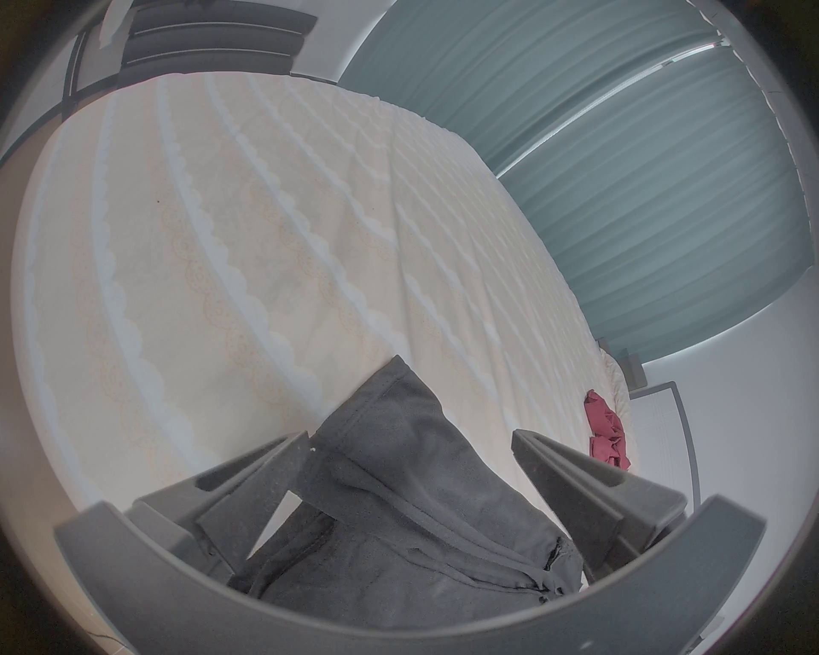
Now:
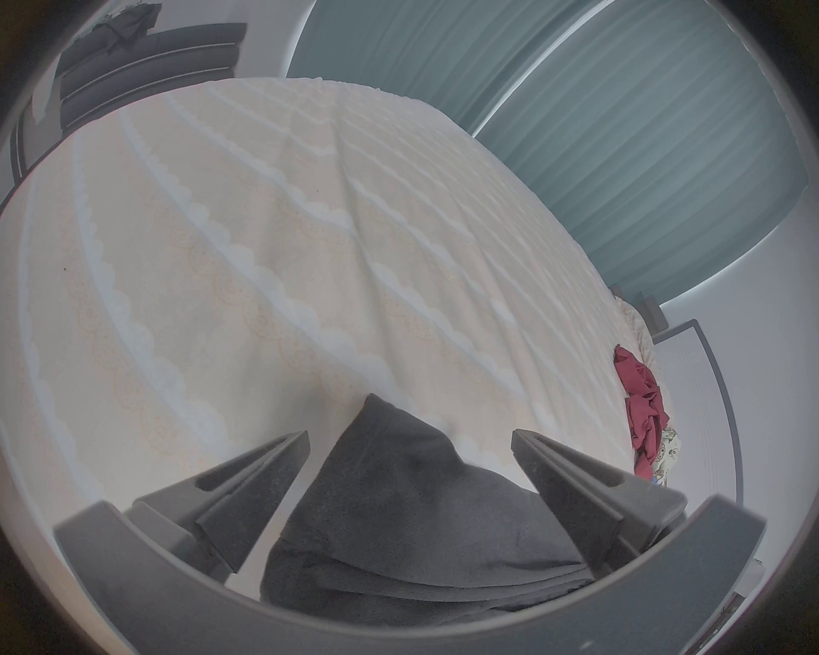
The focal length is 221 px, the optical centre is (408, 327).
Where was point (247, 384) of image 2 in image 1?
[314, 331]
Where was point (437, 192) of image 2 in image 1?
[458, 227]
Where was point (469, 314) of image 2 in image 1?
[465, 326]
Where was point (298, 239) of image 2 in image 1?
[358, 243]
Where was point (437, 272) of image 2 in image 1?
[447, 290]
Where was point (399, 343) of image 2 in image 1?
[415, 332]
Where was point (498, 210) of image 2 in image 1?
[504, 251]
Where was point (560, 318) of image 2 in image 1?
[539, 350]
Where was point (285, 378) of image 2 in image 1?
[340, 334]
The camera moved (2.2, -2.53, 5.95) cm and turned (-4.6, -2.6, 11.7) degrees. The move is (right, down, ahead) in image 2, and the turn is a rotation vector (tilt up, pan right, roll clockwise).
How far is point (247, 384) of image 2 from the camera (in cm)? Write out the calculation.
In image 1: (314, 331)
Lens distortion: too large to triangulate
Depth ≈ 9.4 cm
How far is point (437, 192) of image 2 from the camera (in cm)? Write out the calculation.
In image 1: (458, 227)
Lens distortion: too large to triangulate
Depth ≈ 29.3 cm
